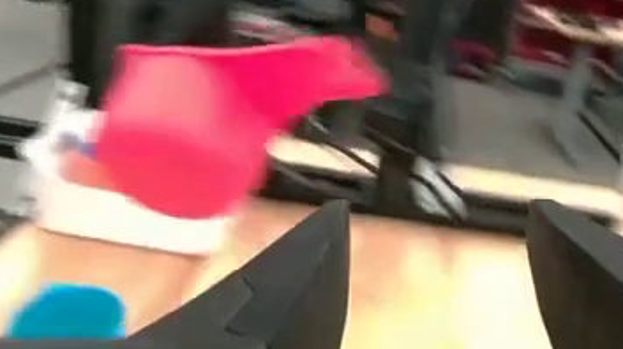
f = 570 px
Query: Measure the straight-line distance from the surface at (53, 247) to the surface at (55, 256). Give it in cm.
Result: Around 1.6 cm.
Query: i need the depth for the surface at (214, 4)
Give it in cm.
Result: Its depth is about 27.6 cm.
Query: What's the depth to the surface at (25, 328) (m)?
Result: Maybe 0.419 m.
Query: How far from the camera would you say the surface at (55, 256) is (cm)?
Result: Close to 54.3 cm.
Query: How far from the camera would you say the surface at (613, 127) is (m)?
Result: Estimated at 3.566 m.
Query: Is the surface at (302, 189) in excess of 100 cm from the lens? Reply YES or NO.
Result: NO
